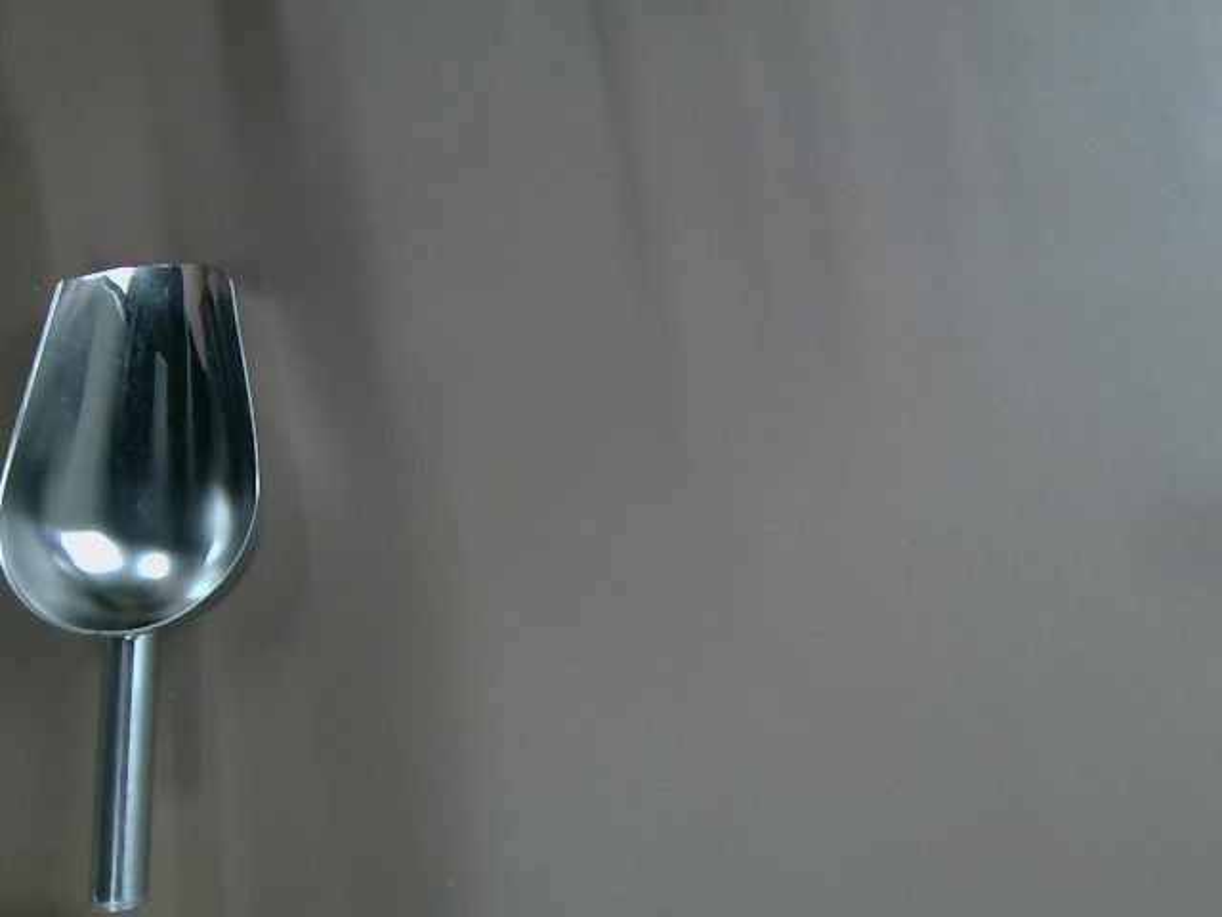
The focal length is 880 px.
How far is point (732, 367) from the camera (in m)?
0.363
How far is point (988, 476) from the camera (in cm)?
36.2
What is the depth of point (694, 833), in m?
0.361
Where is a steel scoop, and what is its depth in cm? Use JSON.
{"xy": [136, 461], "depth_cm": 33.8}
